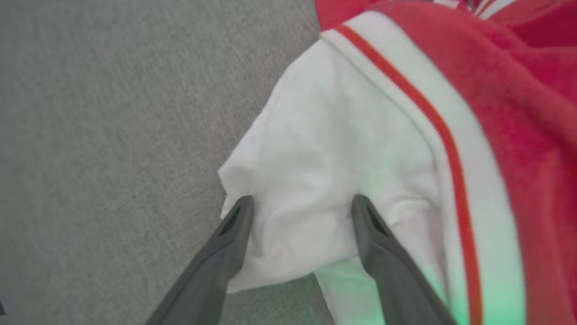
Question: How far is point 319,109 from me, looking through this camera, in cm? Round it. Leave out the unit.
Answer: 9

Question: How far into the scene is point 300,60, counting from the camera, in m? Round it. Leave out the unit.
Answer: 0.10

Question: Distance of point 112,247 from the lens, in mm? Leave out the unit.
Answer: 113

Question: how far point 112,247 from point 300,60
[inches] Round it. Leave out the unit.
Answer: 5

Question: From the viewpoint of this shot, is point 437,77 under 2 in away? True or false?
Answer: False

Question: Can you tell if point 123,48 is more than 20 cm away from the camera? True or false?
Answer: False

